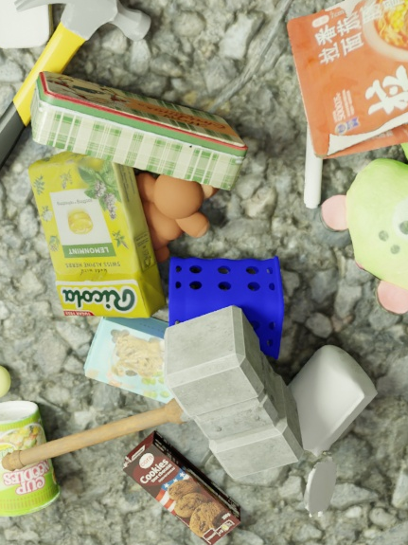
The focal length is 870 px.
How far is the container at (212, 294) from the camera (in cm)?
91.4
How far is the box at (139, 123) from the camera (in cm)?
84.5
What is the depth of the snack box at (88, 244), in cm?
91.7
